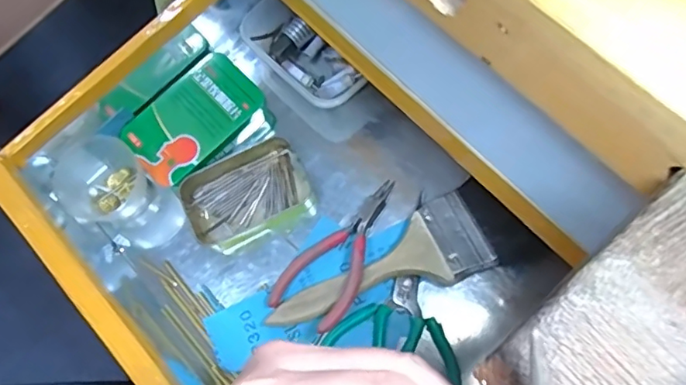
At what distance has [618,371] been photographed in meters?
0.155

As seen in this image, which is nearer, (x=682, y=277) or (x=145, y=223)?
(x=682, y=277)

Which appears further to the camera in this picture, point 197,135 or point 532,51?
point 197,135

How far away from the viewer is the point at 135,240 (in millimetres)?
463

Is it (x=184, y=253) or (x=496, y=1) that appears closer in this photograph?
(x=496, y=1)

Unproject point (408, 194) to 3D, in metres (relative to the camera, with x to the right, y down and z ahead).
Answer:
(0.050, 0.002, 0.423)

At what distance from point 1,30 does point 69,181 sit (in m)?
0.172

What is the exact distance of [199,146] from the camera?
42.1 cm

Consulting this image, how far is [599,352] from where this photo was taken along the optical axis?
0.158 meters

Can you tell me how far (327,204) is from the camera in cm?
42.9

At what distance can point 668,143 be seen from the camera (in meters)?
0.176

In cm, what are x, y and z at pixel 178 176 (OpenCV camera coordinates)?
(-12.6, -1.2, 41.9)

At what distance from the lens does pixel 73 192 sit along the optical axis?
1.419ft

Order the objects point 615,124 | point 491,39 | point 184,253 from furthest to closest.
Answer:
point 184,253 > point 491,39 > point 615,124

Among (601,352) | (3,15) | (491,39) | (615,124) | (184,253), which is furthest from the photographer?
(3,15)

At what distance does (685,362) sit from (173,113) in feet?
1.242

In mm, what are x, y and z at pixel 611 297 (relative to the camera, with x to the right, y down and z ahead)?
(77, 30, 161)

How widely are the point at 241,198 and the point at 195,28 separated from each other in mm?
159

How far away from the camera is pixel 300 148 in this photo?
0.441 m

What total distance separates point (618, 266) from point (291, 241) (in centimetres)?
28.7

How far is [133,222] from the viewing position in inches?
17.68

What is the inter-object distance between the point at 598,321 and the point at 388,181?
0.273m

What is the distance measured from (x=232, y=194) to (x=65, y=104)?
135 mm
